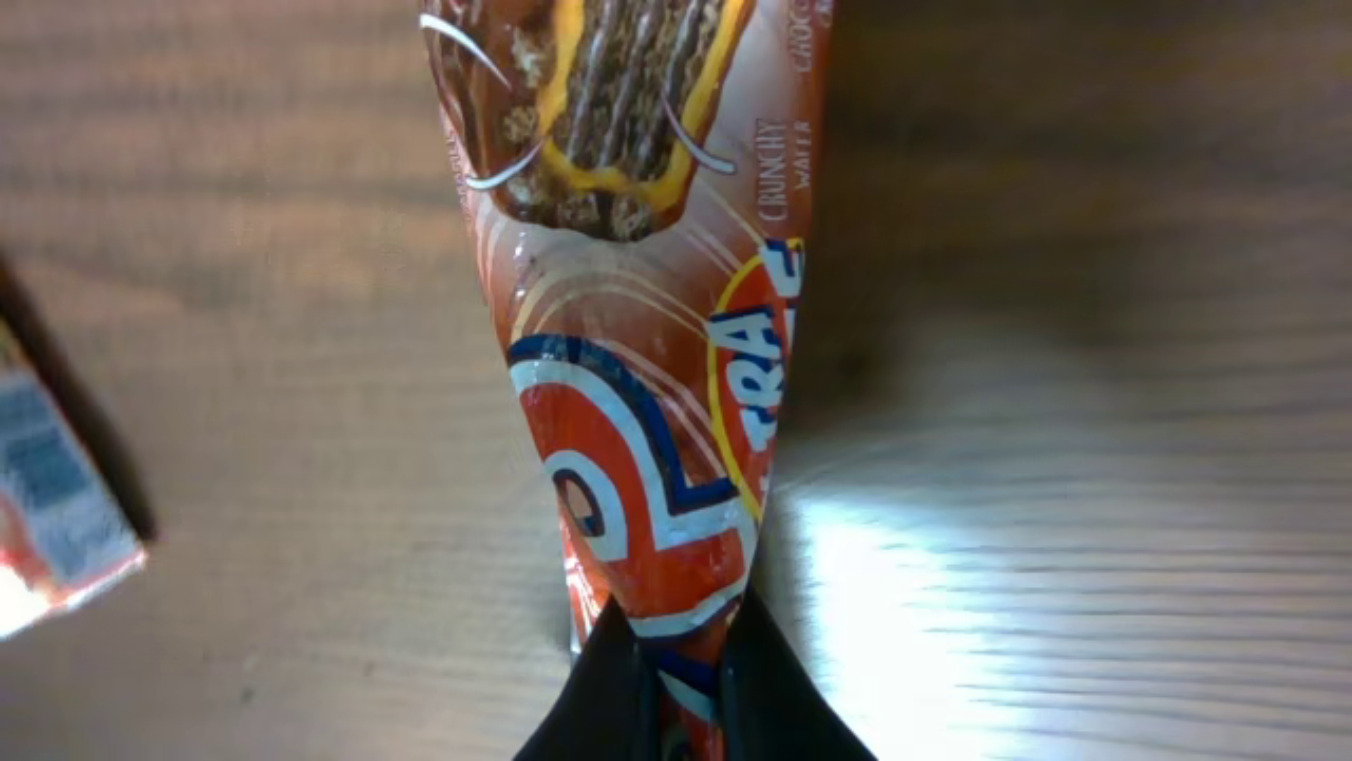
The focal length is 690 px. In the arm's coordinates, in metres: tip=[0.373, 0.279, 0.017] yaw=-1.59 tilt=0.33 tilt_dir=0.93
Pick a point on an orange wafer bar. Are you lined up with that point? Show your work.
Orange wafer bar: pixel (632, 402)
Where the gripper would land: (710, 543)
Gap right in the picture ~ 0.001 m
Gap up in the picture ~ 0.037 m
Picture right, in the arm's axes = (cos(yaw), sin(yaw)) = (cos(-1.59), sin(-1.59)) = (-0.019, -1.000)
Picture up, in the arm's axes = (-sin(yaw), cos(yaw)) = (1.000, -0.019)
Move = gap right * picture right + gap up * picture up = 0.001 * (-0.019, -1.000) + 0.037 * (1.000, -0.019) = (0.037, -0.002) m
New position = tip + move = (0.373, 0.279) + (0.037, -0.002) = (0.410, 0.277) m
Length of the move = sqrt(0.037**2 + (-0.002)**2) = 0.037 m
Lined up (within 0.02 m)? 0.037 >= 0.02, so no
